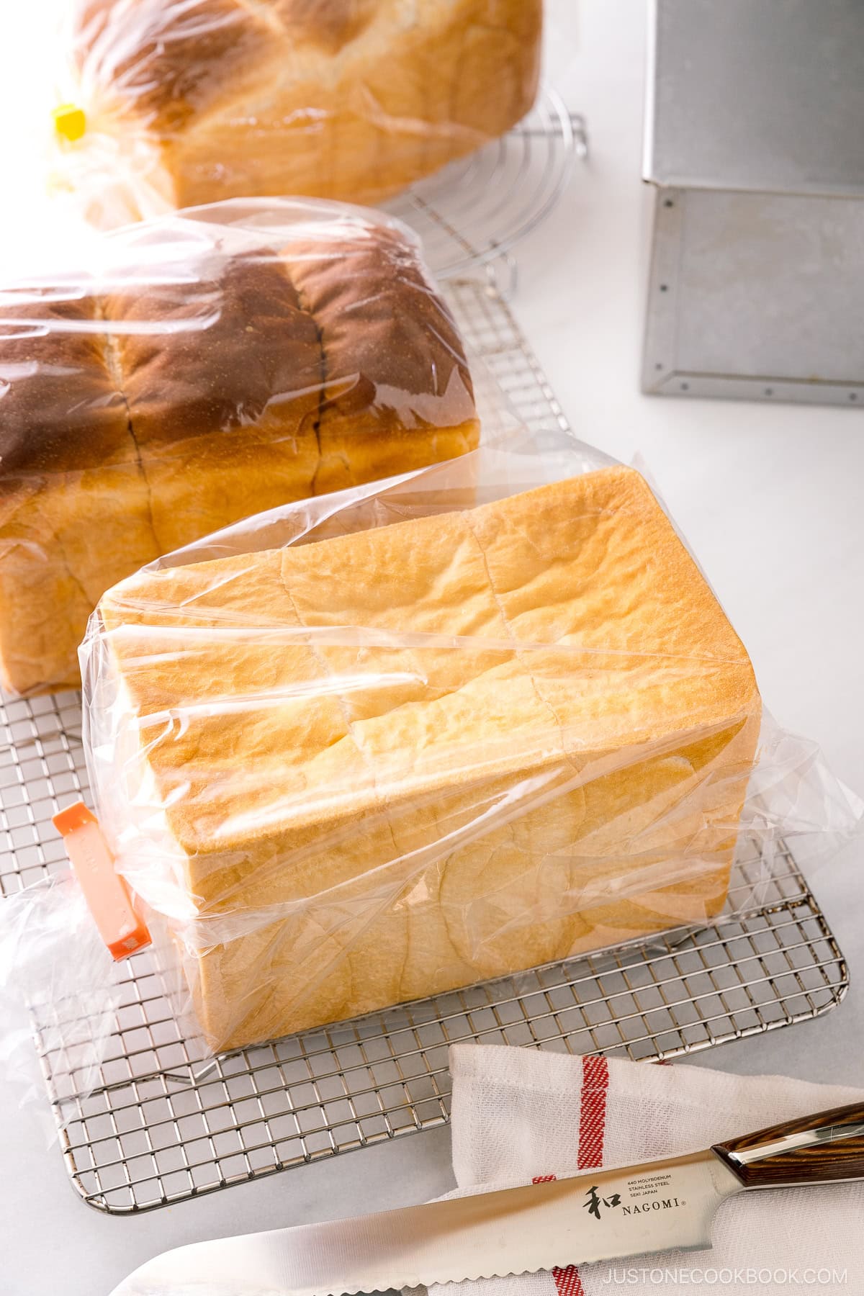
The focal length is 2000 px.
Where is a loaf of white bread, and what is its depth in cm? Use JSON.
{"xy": [426, 748], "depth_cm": 57.0}
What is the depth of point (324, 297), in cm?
69.4
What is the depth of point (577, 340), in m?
0.835
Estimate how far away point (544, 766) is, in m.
0.567
